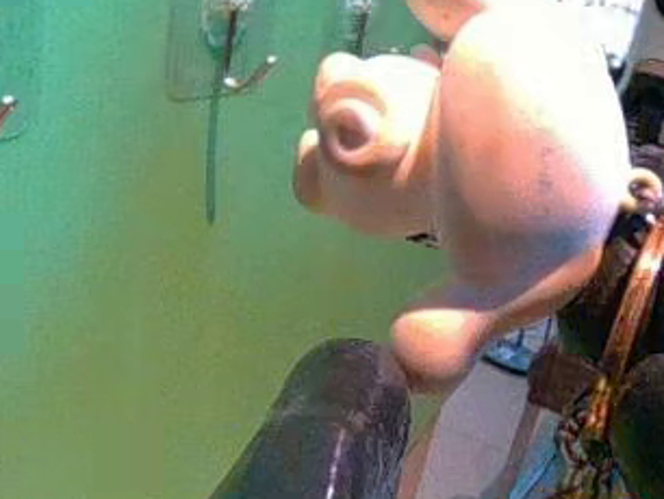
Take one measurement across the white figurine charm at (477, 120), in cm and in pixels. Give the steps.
Physical span ~ 3.6 cm
Edge pixels: (341, 220), (588, 41)
Span in the image = sqrt((588 - 341)**2 + (220 - 41)**2) = 305 px
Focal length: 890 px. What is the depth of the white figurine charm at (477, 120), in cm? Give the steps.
Distance = focal length * physical span / span in the image = 890 * 3.6 / 305 = 10.5 cm
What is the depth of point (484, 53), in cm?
9.5
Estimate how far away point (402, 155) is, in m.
0.10
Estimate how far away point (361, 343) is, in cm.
10.1
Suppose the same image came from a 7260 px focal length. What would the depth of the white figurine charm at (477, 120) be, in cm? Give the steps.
Distance = focal length * physical span / span in the image = 7260 * 3.6 / 305 = 85.7 cm
